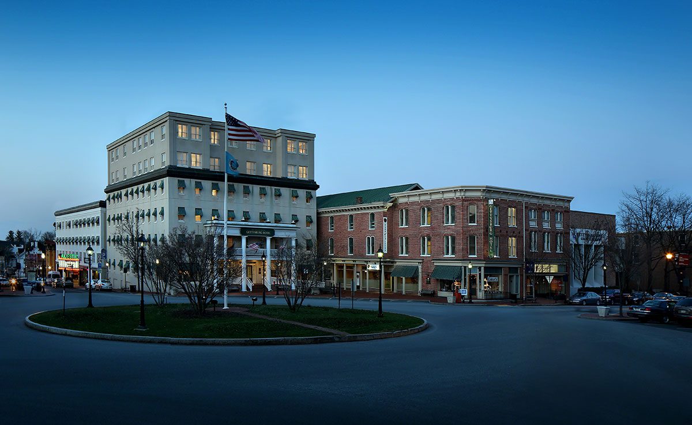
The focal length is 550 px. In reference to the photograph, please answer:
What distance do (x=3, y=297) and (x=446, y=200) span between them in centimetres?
4378

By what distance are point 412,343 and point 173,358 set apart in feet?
30.2

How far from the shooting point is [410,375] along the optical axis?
1495 centimetres

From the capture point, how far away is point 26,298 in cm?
4834

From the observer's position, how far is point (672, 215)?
6644cm

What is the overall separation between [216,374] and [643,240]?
65915 mm

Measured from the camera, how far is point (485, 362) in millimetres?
17266

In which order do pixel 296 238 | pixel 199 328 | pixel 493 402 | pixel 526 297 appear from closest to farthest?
pixel 493 402 < pixel 199 328 < pixel 526 297 < pixel 296 238

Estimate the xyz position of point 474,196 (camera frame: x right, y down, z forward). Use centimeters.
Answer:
(1331, -167, 5694)

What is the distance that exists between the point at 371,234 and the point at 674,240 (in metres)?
36.8

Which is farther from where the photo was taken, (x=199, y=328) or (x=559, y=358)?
(x=199, y=328)

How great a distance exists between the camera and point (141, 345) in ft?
67.3

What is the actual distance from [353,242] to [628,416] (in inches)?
2334

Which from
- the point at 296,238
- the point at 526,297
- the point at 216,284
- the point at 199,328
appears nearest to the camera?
the point at 199,328

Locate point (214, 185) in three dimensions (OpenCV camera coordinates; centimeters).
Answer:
(-1592, -329, 6662)

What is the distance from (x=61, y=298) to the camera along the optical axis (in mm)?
49438

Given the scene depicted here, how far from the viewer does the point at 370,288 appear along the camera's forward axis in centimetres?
6956

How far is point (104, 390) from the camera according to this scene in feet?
41.5

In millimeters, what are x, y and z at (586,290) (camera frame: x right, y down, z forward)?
(29105, 9411, 66375)

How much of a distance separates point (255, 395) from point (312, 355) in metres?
6.19

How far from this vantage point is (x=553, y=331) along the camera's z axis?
2634cm

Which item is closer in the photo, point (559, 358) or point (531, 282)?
point (559, 358)

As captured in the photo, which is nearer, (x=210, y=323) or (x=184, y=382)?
(x=184, y=382)
